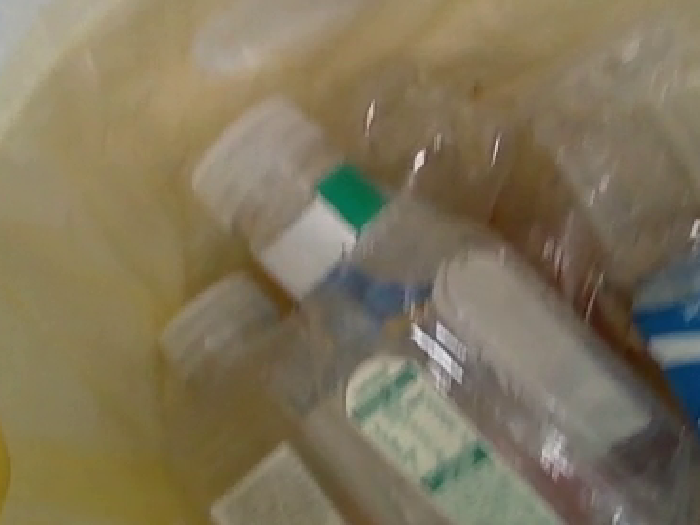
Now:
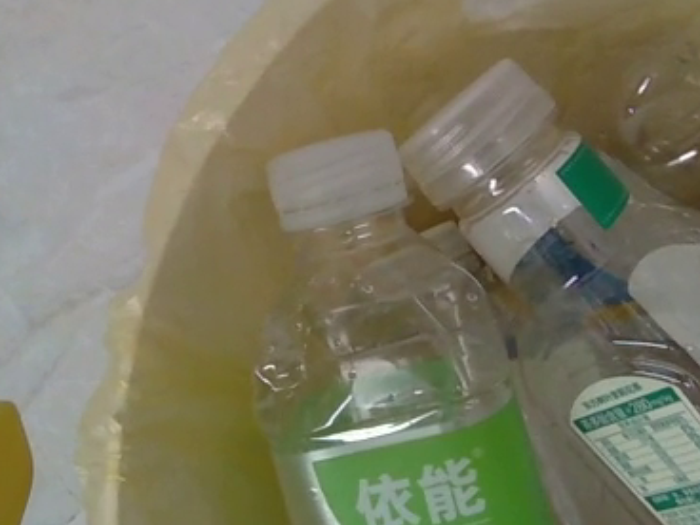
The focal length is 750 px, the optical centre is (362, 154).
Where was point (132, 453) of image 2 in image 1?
out of view
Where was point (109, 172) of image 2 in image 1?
out of view
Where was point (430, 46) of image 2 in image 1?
[172, 107]
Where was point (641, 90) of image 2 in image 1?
[371, 110]
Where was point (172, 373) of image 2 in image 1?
out of view
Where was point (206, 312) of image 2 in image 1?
out of view
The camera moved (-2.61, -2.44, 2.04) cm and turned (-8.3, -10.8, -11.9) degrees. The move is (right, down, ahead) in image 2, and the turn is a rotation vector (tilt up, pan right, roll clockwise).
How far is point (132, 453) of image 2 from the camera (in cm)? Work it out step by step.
Match in image 1: out of view, so can't triangulate
Depth by eye ≈ 15.0 cm
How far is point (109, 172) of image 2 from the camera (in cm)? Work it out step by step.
Match in image 1: out of view, so can't triangulate
Depth by eye ≈ 51.9 cm
